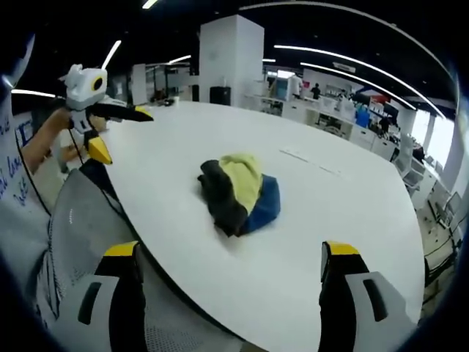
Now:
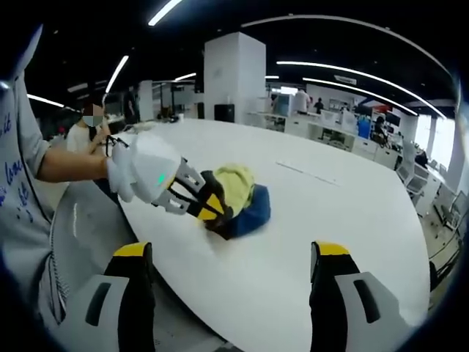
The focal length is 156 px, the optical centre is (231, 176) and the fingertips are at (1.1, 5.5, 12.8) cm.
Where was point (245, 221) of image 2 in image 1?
[256, 216]
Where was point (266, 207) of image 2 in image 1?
[276, 201]
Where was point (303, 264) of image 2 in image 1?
[313, 262]
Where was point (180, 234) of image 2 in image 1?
[187, 230]
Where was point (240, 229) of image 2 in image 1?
[251, 224]
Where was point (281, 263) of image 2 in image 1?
[292, 261]
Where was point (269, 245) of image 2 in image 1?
[279, 241]
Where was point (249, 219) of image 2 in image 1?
[259, 214]
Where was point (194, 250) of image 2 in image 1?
[202, 247]
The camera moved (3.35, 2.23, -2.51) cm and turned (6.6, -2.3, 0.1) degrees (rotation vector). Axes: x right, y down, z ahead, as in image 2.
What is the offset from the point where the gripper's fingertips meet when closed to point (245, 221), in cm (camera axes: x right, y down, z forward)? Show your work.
In image 1: (256, 216)
Lens distortion: small
With the camera's turn undone = (256, 216) rotated by (-6.6, 2.3, -0.1) degrees = (264, 236)
Disparity in x = 264 − 245 = 19 px
Pixels from centre = 264 − 231 = 33 px
Depth = (focal length × move right − pixels from centre × move ahead) ÷ disparity = (156 × 3.35 − 33 × (-2.51)) ÷ 19 = (522.6 − (-82.83)) ÷ 19 = 605.43 ÷ 19 = 31.9 cm
Right of the camera ≈ 3.0 cm
Down from the camera ≈ 9.6 cm
From the fingertips = (right, down, depth) − fingertips = (3.0, 9.6, 31.9) − (1.1, 5.5, 12.8) = (1.9, 4.1, 19.1) cm
Between the fingers? no
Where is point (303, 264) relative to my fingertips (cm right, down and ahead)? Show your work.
In image 1: (313, 262)
Lens distortion: too large to triangulate
Depth by eye ≈ 23.7 cm
Right of the camera ≈ 13.6 cm
Down from the camera ≈ 16.6 cm
From the fingertips = (right, down, depth) − fingertips = (13.6, 16.6, 23.7) − (1.1, 5.5, 12.8) = (12.5, 11.1, 10.9) cm
Between the fingers? no
